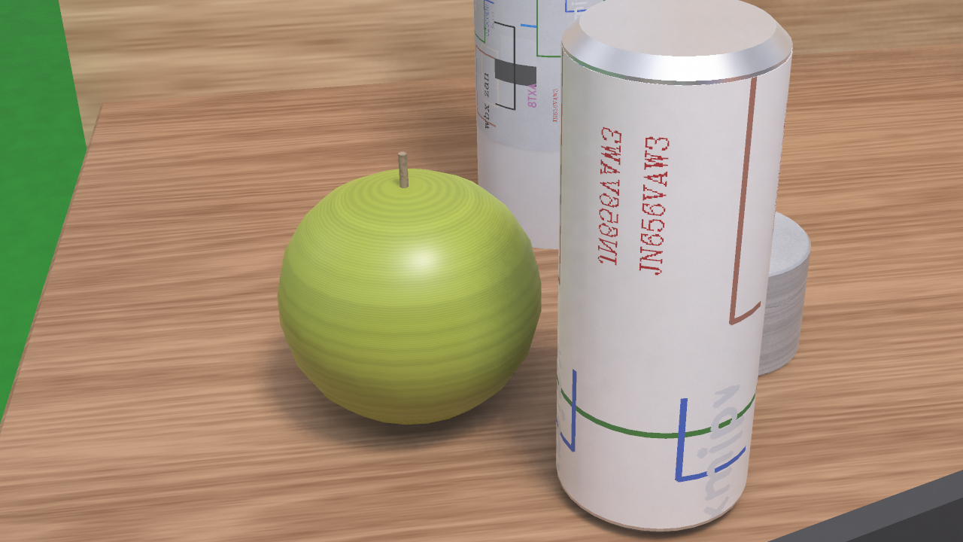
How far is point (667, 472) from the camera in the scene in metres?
0.33

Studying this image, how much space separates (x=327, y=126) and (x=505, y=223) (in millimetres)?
236

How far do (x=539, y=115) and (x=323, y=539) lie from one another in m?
0.18

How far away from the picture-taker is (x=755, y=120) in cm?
28.3

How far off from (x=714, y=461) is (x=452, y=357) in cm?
7.5

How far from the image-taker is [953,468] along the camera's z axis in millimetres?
363

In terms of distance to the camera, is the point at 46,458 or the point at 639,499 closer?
the point at 639,499

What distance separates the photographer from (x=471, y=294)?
0.35 metres

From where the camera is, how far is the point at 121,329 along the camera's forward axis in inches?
17.15

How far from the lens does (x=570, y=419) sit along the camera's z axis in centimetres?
33.6

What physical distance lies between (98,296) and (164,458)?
4.06 inches

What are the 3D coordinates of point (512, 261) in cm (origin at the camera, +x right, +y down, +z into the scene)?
(0.9, -0.3, 35.9)

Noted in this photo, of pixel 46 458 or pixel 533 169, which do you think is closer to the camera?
pixel 46 458

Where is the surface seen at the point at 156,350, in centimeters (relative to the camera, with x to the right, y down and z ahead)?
(-10.8, 2.6, 42.4)

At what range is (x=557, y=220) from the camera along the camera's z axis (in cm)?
47.2

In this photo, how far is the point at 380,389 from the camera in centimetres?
35.3

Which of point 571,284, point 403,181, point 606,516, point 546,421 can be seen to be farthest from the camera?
point 546,421
